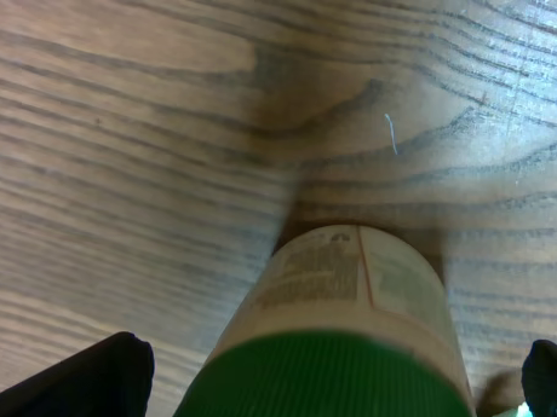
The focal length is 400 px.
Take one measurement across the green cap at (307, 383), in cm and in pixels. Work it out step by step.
Actual size ~ 4.9 cm
Opposite edges: (193, 383), (448, 383)
Size in pixels = 448 - 193 = 255 px
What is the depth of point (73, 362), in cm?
7.6
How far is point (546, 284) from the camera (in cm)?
13.2
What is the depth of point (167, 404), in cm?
17.6
